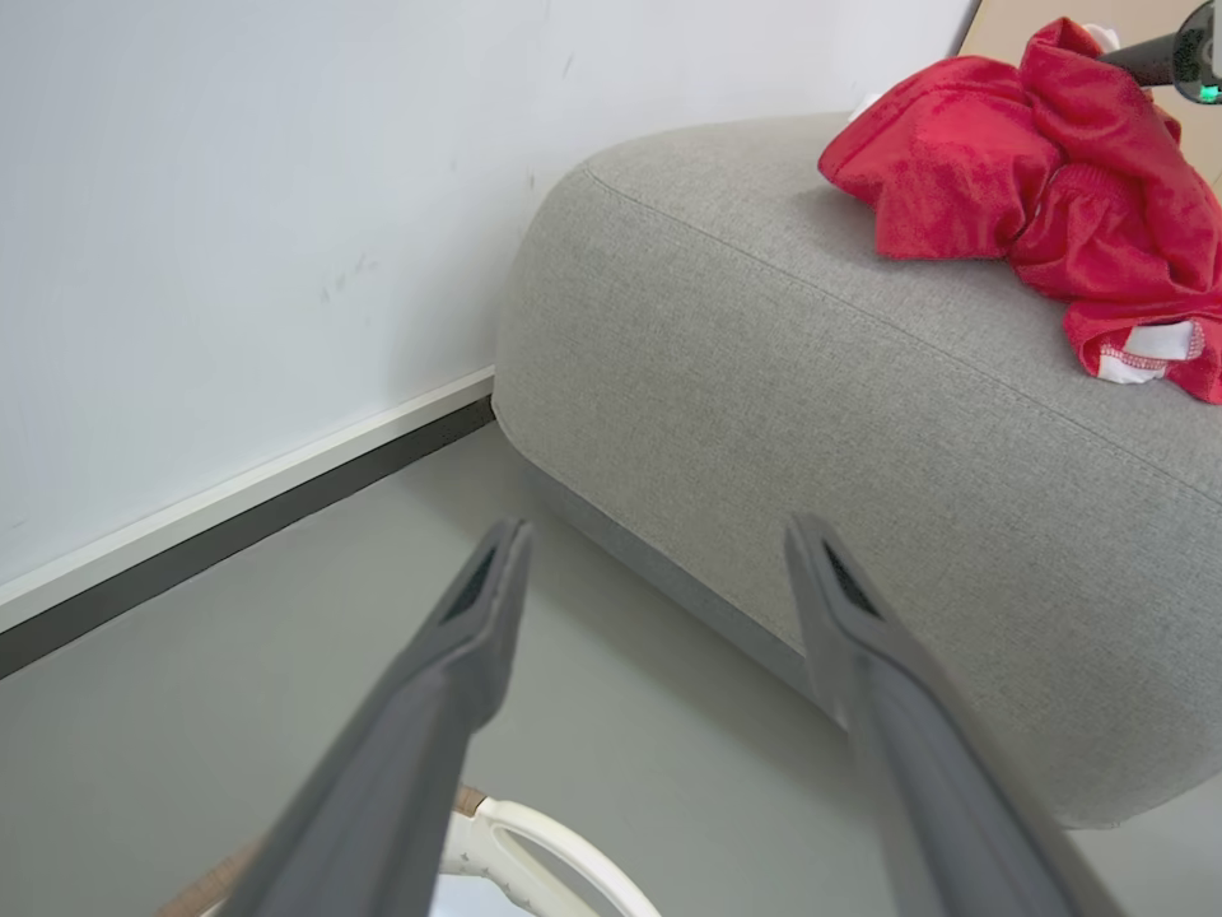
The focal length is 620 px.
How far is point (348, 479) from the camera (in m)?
0.56
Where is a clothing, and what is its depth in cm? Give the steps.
Pixel: (1050, 218)
Endpoints: (940, 62), (1161, 378)
Span in pixels = √((1161 - 940)² + (378 - 62)²) = 386 px
True span ≈ 20.3 cm
Distance from the camera = focal length × true span / span in pixels = 620 × 20.3 / 386 = 32.6 cm
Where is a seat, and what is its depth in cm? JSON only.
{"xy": [848, 420], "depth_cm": 34.4}
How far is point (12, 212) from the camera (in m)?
0.28
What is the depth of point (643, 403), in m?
0.41
